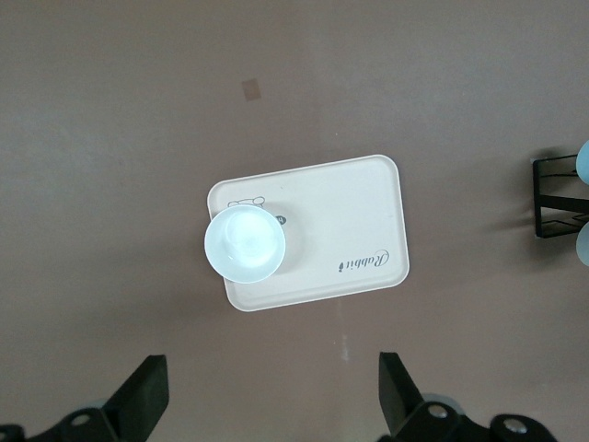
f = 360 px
### Distance of pixel (3, 298) relative to the beige tray seen at (354, 221) (centimeters)?
60 cm

### Distance of pixel (54, 228) relative to pixel (428, 429) (centimeters)?
64 cm

### Distance of pixel (443, 199) relative to pixel (103, 425) (centimeters)?
57 cm

### Distance of pixel (78, 158) relative to pixel (479, 69) (centimeters)?
64 cm

### Distance of the beige tray seen at (354, 221) from the lens (centimeters)?
58 cm

